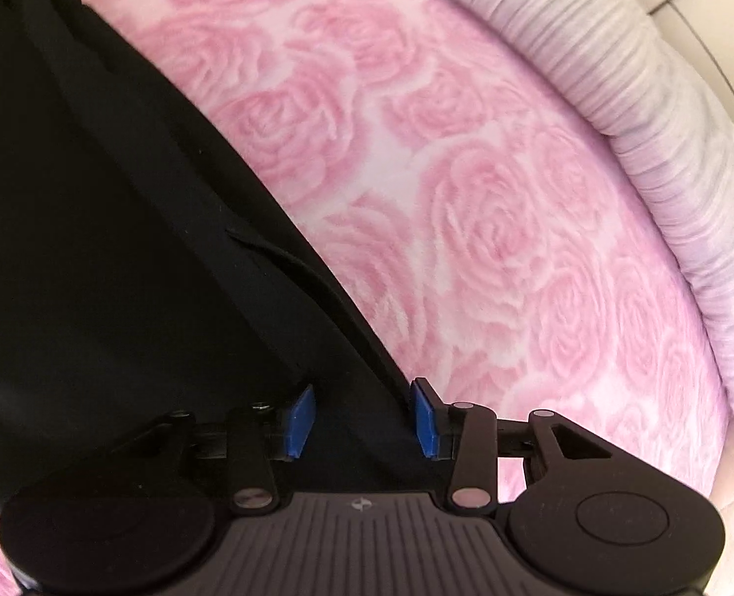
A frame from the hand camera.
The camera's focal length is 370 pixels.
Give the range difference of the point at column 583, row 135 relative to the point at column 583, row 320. It's 3.1 inches deeper.
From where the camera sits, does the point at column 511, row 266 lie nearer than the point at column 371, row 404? Nope.
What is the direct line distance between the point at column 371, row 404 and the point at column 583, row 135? Estimated: 15.7 inches.
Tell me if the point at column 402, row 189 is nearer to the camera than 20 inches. Yep.
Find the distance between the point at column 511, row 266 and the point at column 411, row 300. I get 3.5 inches.
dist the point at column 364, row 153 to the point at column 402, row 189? Just about 1.4 inches.
